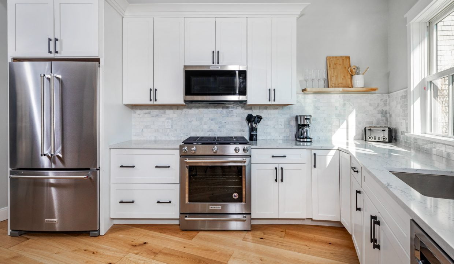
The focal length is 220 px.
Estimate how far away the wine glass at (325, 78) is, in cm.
287.9
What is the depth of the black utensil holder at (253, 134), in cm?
286.3
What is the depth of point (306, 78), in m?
2.87
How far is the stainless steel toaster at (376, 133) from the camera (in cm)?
267.4
